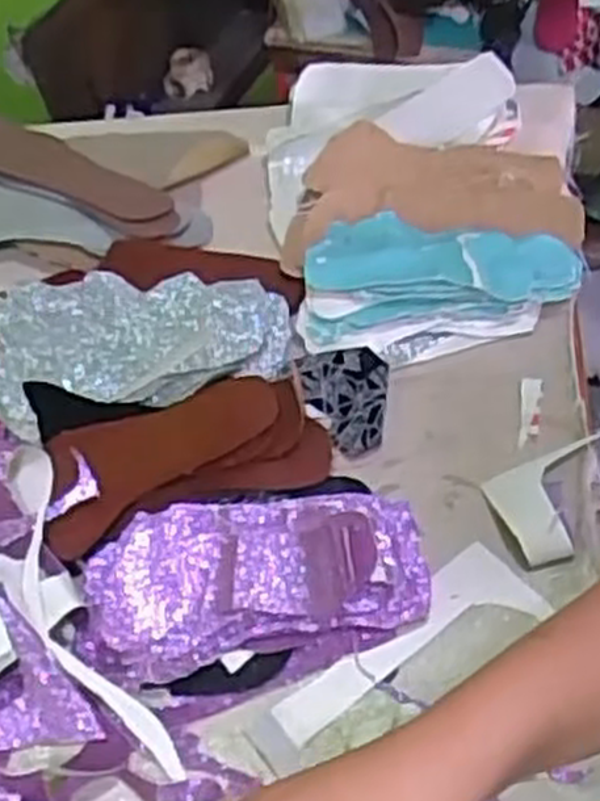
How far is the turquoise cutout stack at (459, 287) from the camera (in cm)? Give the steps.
Edges: (298, 323), (585, 262)
Physical span: about 22.0 cm
Span in the image = sqrt((585 - 298)^2 + (323 - 262)^2) = 293 px
Focal length: about 1040 px
Depth = focal length * physical span / span in the image = 1040 * 22.0 / 293 = 78.1 cm
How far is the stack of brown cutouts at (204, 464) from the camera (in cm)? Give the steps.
Edges: (46, 526), (328, 435)
Physical span: about 19.4 cm
Span in the image = sqrt((328 - 46)^2 + (526 - 435)^2) = 296 px
Depth = focal length * physical span / span in the image = 1040 * 19.4 / 296 = 68.2 cm
